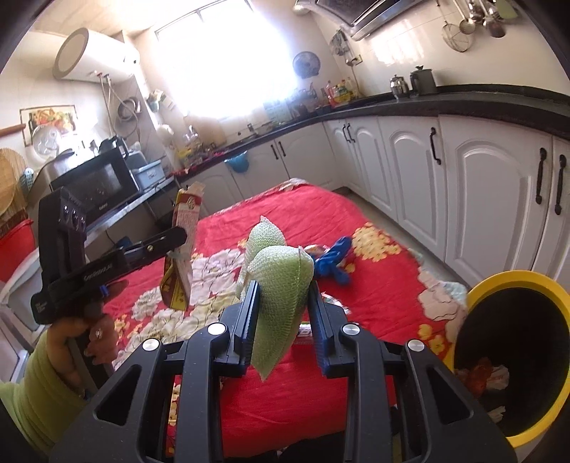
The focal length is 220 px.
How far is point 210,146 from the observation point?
2.020m

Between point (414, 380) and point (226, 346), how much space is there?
0.070m

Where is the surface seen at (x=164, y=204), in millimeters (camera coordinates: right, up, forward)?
(-1028, 250, 1683)

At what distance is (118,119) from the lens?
1.355 m

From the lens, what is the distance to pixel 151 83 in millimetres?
1613

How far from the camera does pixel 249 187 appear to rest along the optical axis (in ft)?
5.663

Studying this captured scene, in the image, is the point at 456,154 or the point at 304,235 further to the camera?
the point at 456,154

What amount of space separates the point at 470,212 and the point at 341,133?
3.467 ft

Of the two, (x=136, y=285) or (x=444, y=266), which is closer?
(x=136, y=285)

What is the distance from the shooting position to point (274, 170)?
1695mm

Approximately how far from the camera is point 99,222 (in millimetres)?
690

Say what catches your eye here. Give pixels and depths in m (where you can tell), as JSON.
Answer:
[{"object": "yellow-rimmed trash bin", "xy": [513, 356]}, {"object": "blue glove", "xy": [335, 256], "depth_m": 0.299}]

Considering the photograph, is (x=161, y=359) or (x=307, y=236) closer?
(x=161, y=359)

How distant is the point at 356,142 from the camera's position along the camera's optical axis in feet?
3.927

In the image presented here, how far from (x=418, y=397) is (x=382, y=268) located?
246 millimetres

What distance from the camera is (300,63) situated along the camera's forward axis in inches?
68.12

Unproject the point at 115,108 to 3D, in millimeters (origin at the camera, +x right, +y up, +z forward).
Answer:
(-1527, 1139, 1288)

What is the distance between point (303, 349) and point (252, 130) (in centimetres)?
218.5
